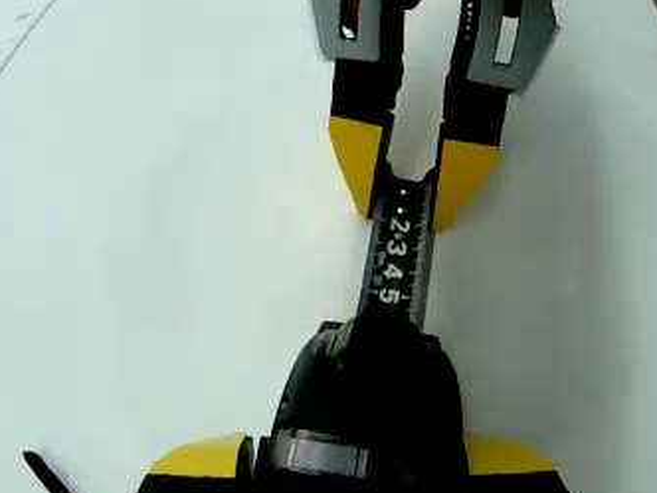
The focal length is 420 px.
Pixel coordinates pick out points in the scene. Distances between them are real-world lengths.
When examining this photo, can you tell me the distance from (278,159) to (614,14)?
289mm

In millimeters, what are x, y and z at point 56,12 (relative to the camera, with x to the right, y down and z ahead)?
(-264, -213, 288)

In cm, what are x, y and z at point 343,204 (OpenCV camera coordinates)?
(0.7, -1.9, 19.0)

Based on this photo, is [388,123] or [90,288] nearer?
[388,123]

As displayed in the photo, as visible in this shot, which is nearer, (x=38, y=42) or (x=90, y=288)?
(x=90, y=288)

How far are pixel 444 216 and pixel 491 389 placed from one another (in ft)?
0.247

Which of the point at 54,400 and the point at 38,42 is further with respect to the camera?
the point at 38,42

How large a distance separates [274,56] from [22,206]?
0.593 feet

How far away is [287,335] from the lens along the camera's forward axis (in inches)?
6.72

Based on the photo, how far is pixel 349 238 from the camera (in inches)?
7.26

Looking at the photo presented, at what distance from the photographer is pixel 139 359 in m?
0.171

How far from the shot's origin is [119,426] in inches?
6.31

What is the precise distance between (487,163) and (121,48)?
256mm

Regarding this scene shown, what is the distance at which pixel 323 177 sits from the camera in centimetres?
19.6

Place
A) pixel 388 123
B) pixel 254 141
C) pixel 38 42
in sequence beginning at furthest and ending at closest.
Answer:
pixel 38 42 > pixel 254 141 > pixel 388 123

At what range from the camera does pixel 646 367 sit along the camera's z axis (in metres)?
0.150

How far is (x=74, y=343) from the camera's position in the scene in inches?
6.89

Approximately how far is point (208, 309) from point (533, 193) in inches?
6.35

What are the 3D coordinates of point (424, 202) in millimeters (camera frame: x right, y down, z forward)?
(41, -19, 175)

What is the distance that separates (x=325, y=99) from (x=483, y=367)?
6.06 inches

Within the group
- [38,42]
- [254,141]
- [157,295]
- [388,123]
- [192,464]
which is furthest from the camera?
[38,42]

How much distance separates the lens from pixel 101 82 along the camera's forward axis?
0.237 meters

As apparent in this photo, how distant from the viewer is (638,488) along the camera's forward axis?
13.0 cm
